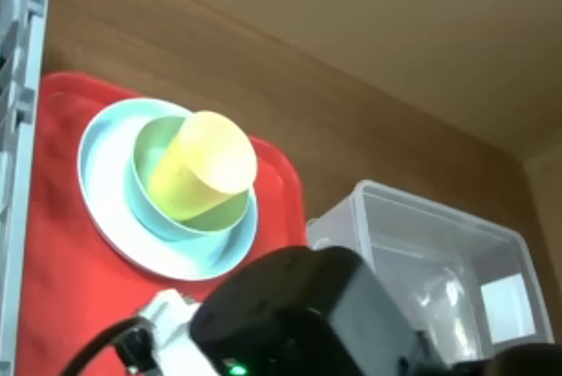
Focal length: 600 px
(1) I'd like to know the width of the yellow cup at column 207, row 167. [centimeters]
Solution: 6.6 cm
(2) Estimate the physical length of the yellow cup at column 207, row 167 from the picture. [centimeters]
Solution: 9.9 cm
